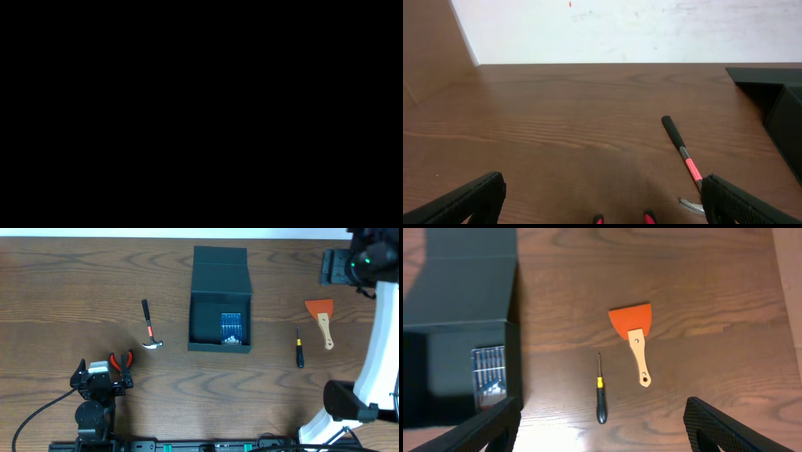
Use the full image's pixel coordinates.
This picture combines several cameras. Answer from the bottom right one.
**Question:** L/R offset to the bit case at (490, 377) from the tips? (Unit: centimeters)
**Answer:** I'd say 23.9 cm to the left.

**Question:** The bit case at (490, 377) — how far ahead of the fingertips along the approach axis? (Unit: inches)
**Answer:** About 11.2 in along the axis.

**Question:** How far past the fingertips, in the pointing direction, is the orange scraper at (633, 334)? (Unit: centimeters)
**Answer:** About 34.4 cm along the axis.

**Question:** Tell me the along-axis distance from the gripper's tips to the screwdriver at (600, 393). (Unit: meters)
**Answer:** 0.283 m or so.

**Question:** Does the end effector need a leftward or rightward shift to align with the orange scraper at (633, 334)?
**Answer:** My answer: right.

